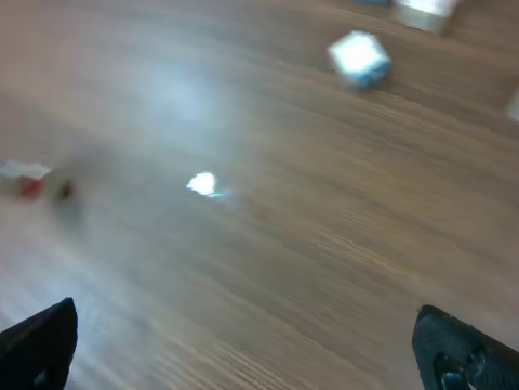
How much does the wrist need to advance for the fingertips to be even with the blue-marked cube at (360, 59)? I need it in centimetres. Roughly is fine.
Something like 26 cm.
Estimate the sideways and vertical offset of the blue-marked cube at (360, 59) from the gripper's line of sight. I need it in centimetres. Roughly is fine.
That's 10 cm to the right and 5 cm up.
